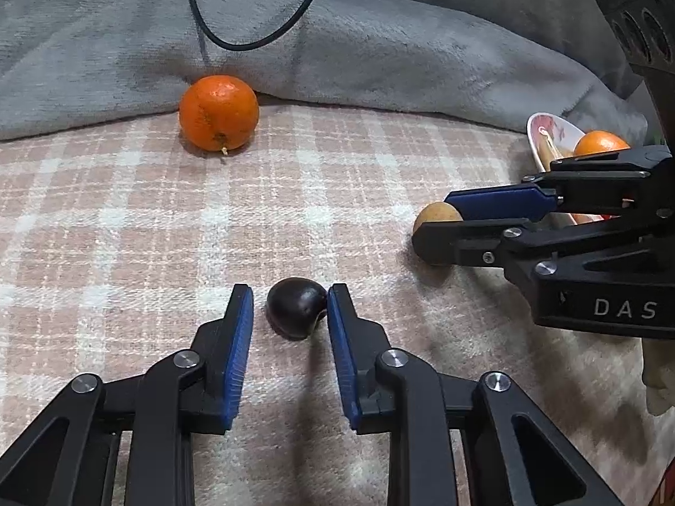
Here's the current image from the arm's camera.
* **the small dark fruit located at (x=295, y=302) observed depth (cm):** 12.1
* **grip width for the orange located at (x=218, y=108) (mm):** 40
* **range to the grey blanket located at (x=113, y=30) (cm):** 15.8
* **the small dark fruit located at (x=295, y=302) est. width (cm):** 2.1
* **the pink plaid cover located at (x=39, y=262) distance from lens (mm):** 120
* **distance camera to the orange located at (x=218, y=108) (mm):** 155
